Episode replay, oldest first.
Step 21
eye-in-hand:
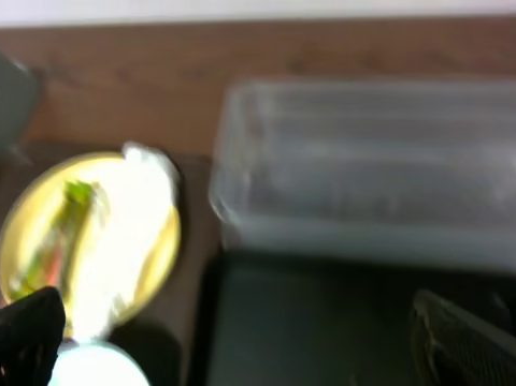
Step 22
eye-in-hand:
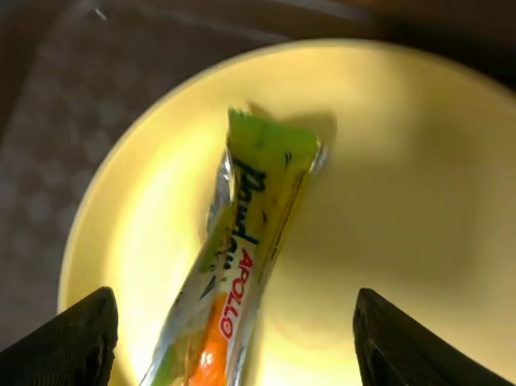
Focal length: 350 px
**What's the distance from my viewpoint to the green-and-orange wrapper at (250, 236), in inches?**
4.6 in.

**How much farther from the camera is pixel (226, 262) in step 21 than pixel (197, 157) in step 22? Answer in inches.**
7.9 in.

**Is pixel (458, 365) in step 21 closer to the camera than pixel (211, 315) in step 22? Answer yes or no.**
Yes.

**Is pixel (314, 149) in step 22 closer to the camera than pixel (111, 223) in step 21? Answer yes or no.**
Yes.

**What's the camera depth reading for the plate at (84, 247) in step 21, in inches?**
13.4 in.

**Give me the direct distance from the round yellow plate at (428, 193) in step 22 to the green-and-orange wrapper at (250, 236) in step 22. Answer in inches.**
2.7 in.

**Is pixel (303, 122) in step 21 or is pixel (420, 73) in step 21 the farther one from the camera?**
Pixel (420, 73) in step 21.

